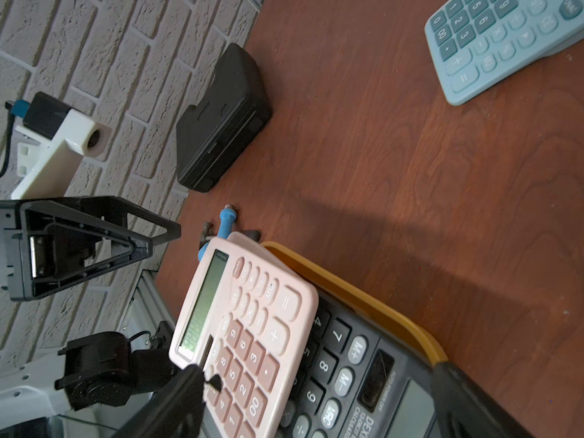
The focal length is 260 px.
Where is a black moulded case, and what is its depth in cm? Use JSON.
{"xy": [220, 125], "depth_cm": 46.3}
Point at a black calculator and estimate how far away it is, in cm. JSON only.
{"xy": [358, 418], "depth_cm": 15.9}
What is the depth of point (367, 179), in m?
0.309
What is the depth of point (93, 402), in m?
0.376
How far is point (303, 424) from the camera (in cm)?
17.7
